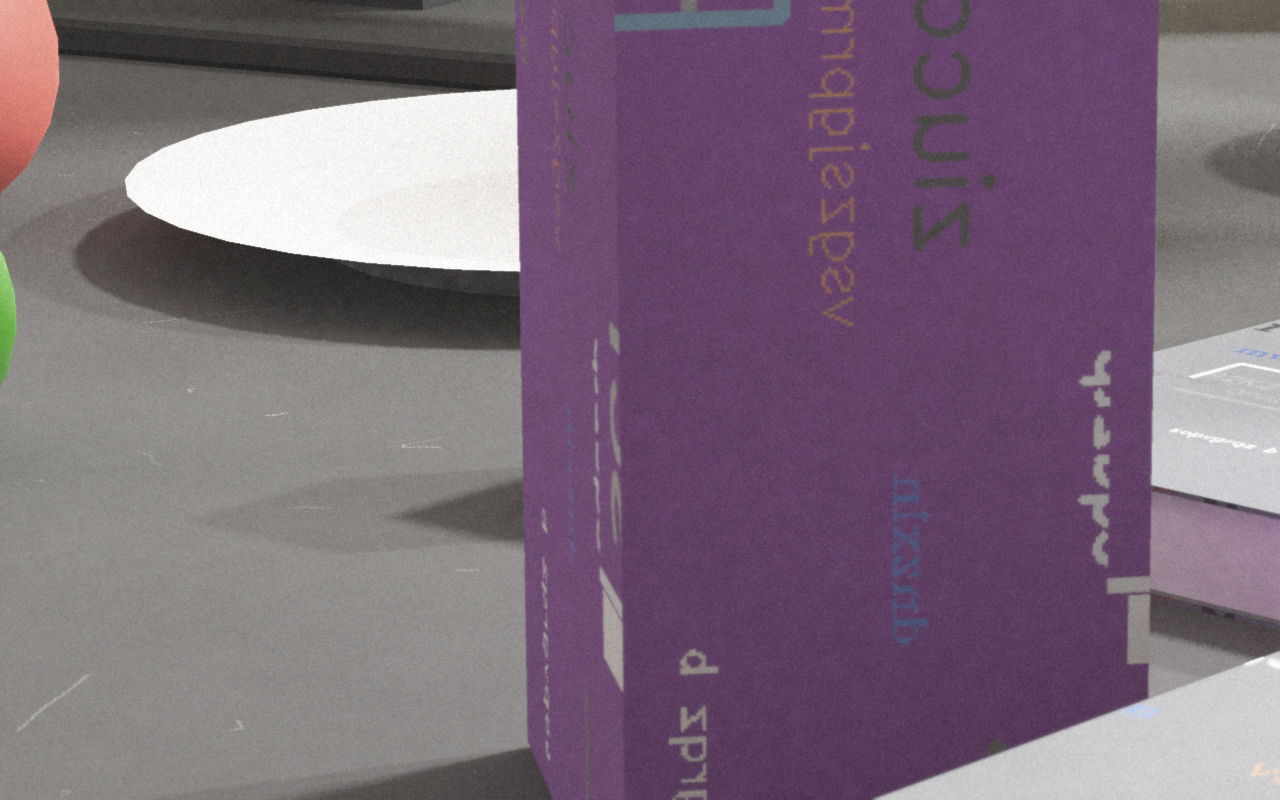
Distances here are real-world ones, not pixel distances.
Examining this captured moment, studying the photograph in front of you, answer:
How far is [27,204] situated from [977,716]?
1.722 ft

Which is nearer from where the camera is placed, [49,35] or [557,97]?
[557,97]

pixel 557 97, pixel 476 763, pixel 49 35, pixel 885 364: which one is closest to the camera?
pixel 885 364

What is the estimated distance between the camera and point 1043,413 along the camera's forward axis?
0.58m

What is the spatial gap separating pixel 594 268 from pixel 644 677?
5.2 cm

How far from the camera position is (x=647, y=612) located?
1.904ft

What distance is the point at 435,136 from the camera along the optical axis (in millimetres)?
1096

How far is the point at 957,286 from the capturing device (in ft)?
1.89

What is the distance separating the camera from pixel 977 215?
57.5cm

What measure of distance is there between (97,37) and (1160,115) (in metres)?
0.29

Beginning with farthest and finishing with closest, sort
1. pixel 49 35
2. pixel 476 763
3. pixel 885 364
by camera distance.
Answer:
pixel 49 35 → pixel 476 763 → pixel 885 364

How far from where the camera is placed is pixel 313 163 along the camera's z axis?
1066 millimetres

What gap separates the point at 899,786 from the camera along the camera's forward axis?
59.1cm

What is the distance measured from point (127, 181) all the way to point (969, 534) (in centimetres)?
46.8

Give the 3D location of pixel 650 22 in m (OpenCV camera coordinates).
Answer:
(0.001, -0.045, 0.563)

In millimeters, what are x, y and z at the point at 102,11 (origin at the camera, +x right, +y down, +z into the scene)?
(-147, -106, 1286)

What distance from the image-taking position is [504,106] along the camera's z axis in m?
1.12

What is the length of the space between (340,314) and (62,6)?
361 mm

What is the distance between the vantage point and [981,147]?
57.3 centimetres

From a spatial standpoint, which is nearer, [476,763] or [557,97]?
[557,97]

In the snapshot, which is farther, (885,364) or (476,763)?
(476,763)

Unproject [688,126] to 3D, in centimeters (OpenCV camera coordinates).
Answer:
(0.6, -3.3, 56.7)

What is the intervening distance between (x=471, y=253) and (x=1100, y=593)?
1.386 feet
